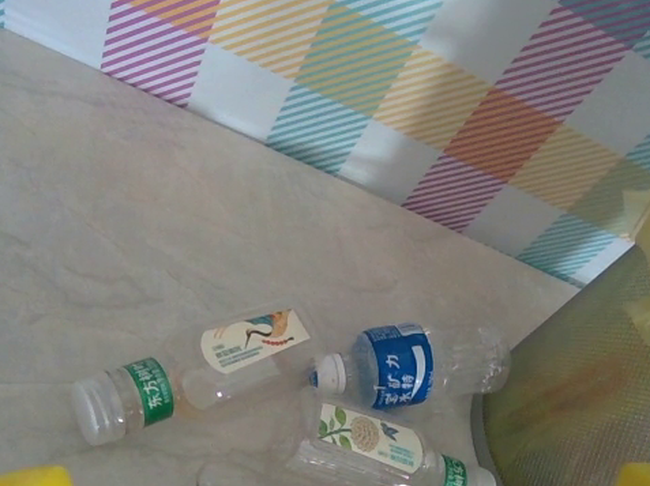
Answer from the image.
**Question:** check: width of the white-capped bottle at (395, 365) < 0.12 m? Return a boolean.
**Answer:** true

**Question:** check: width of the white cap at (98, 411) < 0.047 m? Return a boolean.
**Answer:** true

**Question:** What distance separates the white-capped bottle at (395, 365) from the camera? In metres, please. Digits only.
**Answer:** 0.402

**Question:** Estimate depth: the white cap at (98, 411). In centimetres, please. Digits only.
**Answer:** 29.6

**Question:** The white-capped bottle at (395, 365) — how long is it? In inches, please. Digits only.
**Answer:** 6.4

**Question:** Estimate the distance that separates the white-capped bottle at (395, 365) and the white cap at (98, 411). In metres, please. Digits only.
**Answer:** 0.206

